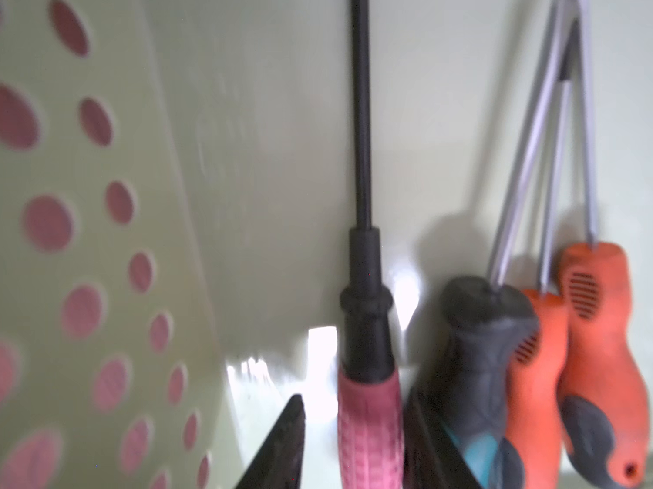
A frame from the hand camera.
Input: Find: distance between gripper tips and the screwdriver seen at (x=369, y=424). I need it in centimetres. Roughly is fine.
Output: 1 cm
